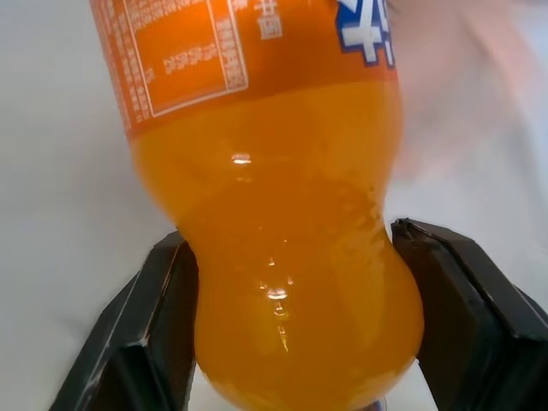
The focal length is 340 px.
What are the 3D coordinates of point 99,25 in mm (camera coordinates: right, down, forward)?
(-34, -36, 66)

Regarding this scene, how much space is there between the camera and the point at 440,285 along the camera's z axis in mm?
68

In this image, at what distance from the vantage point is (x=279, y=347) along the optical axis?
6.7 centimetres

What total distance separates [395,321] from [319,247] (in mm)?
22

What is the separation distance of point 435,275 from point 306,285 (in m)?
0.027

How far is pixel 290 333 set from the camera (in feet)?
0.221

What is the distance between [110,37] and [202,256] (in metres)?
0.047

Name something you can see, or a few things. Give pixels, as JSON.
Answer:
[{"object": "orange drink bottle", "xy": [275, 198]}]

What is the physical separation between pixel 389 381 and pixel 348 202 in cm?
3.7

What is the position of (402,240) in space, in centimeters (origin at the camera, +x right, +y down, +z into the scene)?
(3.4, 0.9, 8.5)

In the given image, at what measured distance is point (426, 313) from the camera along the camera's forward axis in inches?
2.91

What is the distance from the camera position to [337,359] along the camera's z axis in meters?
0.067

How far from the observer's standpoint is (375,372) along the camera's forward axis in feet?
0.219

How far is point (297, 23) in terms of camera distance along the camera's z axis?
0.058 meters

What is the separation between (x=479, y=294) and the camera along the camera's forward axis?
0.061 m
